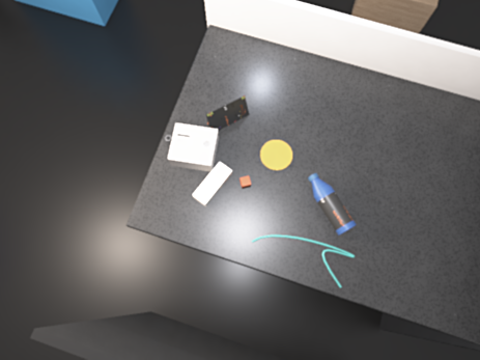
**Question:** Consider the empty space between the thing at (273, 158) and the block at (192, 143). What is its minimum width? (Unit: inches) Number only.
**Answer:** 5.4

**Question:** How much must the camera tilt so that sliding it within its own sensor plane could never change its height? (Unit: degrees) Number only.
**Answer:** 16

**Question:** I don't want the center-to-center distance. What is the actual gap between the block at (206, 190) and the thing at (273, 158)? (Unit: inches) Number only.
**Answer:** 3.9

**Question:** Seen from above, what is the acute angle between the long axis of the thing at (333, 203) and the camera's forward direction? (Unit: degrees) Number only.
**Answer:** 31

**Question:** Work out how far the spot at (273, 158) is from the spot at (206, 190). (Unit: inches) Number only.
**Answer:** 9.0

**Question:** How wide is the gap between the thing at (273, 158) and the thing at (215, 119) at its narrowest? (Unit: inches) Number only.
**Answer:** 4.3

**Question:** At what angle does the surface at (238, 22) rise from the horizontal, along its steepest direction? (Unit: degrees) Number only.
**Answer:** 90

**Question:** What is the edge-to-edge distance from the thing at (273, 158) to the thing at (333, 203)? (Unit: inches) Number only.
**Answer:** 2.9

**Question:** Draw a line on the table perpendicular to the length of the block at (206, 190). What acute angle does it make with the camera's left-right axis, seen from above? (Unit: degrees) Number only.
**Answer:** 36

